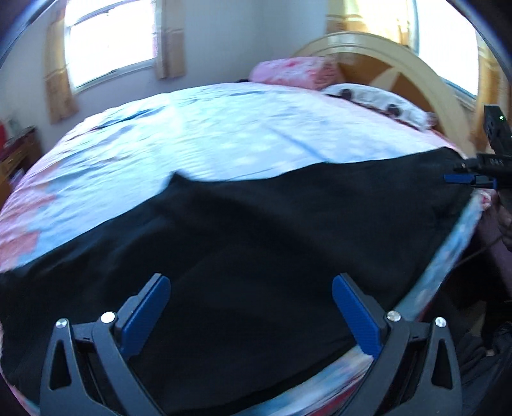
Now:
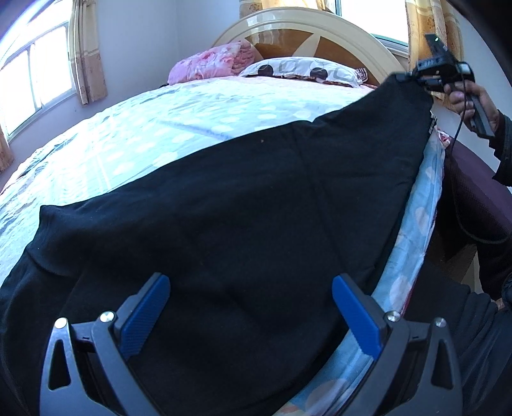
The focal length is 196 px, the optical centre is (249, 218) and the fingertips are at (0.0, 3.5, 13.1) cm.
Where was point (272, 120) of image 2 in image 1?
[361, 155]
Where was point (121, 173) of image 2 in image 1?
[242, 165]
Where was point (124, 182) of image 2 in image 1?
[250, 175]
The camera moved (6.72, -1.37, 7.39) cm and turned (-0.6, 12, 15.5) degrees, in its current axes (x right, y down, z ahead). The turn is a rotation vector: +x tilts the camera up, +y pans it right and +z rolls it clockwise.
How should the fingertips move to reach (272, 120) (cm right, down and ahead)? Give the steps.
In image 1: (361, 155)
Lens distortion: too large to triangulate
Depth ≈ 26.8 cm
Right of the camera ≈ 3.5 cm
Down from the camera ≈ -14.8 cm
From the fingertips = (right, down, depth) − fingertips = (3.5, -14.8, 26.8) − (0.0, 3.5, 13.1) = (3.5, -18.3, 13.7) cm
Between the fingers? no
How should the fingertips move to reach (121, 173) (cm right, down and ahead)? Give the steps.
In image 1: (242, 165)
Lens distortion: too large to triangulate
Depth ≈ 19.5 cm
Right of the camera ≈ -15.4 cm
Down from the camera ≈ -5.4 cm
From the fingertips = (right, down, depth) − fingertips = (-15.4, -5.4, 19.5) − (0.0, 3.5, 13.1) = (-15.4, -8.9, 6.4) cm
Between the fingers? no
